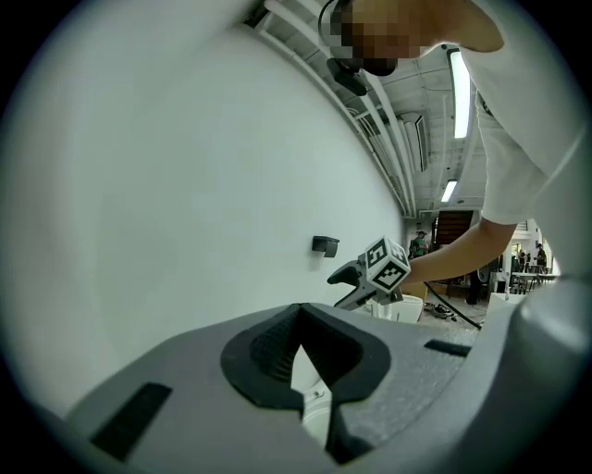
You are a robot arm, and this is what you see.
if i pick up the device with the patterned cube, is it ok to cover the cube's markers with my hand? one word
no
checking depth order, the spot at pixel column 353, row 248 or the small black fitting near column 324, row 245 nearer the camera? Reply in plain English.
For the spot at pixel column 353, row 248 versus the small black fitting near column 324, row 245, closer to the camera is the small black fitting near column 324, row 245.
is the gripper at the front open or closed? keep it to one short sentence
it looks closed or nearly closed, with the tips together and a narrow gap further down.
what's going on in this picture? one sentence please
a person in a white t-shirt leans over beside a plain pale wall, holding a device with a black and white patterned cube on it, with a big indoor room behind them and gripper jaws in the foreground.
